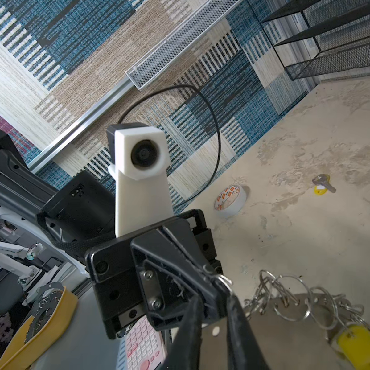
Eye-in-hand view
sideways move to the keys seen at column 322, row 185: right by 20.3 cm
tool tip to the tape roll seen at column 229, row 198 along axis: 39.2 cm
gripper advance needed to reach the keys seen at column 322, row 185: 27.9 cm
